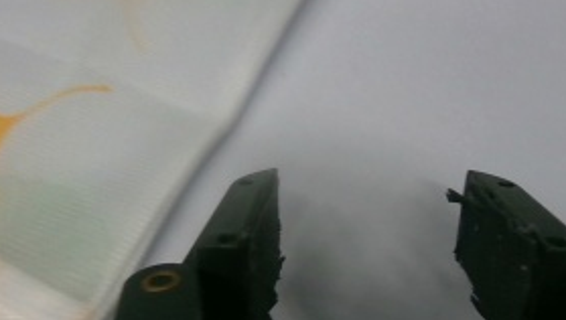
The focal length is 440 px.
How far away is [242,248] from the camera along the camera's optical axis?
2.91 inches

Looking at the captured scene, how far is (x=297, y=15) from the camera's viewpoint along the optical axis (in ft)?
0.59

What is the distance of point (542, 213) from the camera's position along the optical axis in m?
0.08

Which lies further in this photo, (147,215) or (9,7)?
(9,7)

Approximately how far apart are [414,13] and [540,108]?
0.206 ft

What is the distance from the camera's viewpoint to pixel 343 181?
0.452 ft

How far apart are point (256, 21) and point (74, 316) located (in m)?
0.12

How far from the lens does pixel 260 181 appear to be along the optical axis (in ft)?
0.32

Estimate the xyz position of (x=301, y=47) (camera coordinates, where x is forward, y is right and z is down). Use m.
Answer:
(0.170, 0.007, -0.043)

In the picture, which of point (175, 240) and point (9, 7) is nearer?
point (175, 240)

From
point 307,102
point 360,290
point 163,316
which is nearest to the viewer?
point 163,316

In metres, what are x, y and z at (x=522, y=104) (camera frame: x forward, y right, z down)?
(0.151, 0.085, -0.020)

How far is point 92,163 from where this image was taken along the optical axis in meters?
0.15

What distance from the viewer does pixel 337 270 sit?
12.6cm

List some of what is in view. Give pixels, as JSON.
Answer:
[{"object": "mesh bag", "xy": [49, 134]}]

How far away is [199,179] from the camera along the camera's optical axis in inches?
5.64

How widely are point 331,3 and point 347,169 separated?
0.08 m

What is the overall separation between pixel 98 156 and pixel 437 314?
0.12 metres
